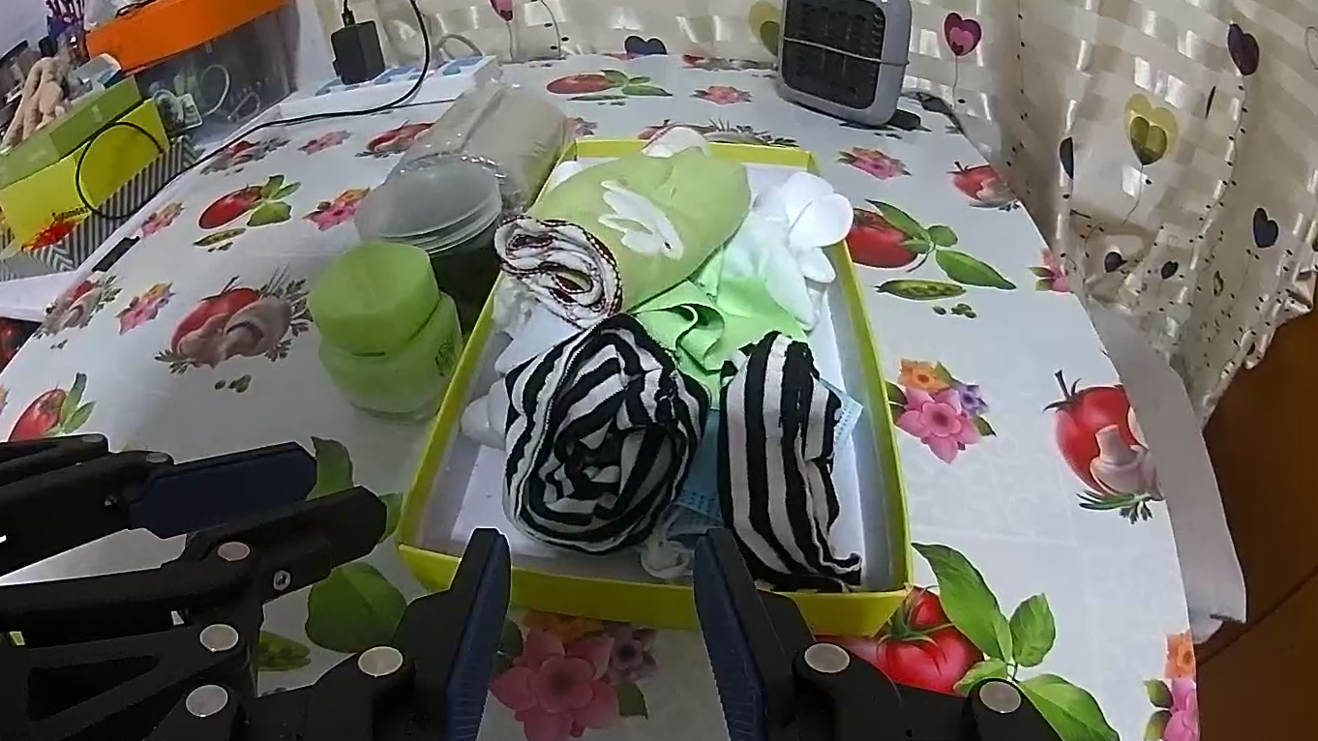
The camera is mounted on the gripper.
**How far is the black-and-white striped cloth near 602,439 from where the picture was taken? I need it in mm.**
172 mm

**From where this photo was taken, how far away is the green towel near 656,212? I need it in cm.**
21.2 cm

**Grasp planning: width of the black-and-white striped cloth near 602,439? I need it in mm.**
59 mm

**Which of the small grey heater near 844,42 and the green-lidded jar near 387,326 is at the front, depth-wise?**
the green-lidded jar

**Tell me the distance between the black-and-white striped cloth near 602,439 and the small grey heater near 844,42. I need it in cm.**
43.2 cm

